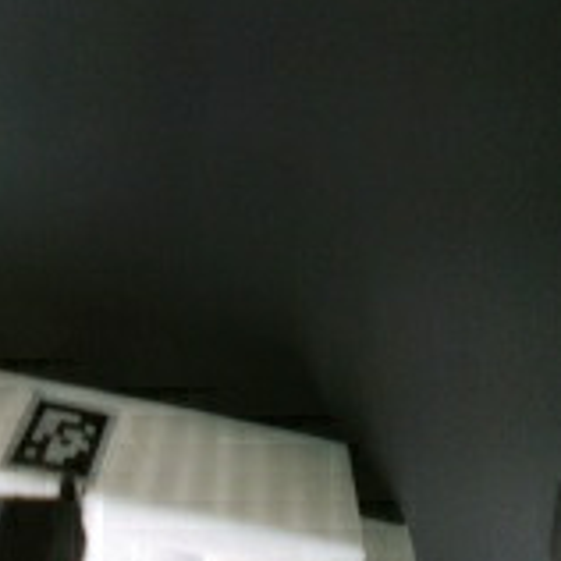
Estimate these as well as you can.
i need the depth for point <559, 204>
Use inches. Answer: It's about 6.4 inches away.
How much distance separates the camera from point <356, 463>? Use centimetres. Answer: It's roughly 17.6 centimetres from the lens.
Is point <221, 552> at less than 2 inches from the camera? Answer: No
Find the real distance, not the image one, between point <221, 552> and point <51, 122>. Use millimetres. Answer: It's about 81 millimetres.
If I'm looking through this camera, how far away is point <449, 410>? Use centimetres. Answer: Approximately 17.4 centimetres.
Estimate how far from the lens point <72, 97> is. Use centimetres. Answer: 15.4 centimetres from the camera.
